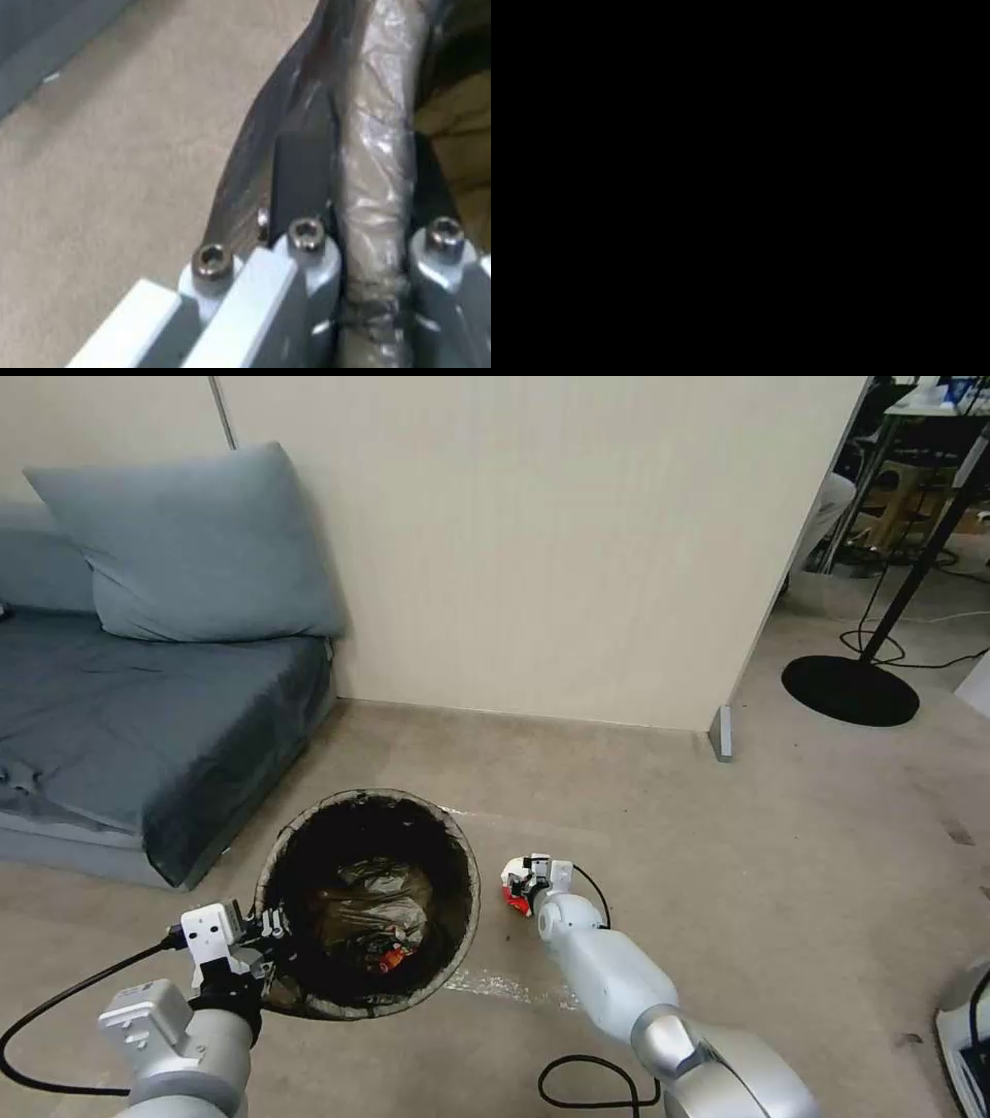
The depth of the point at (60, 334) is 53.8 centimeters.
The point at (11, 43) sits 55.5 centimeters from the camera.
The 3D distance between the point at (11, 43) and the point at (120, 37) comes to 23.8 centimeters.
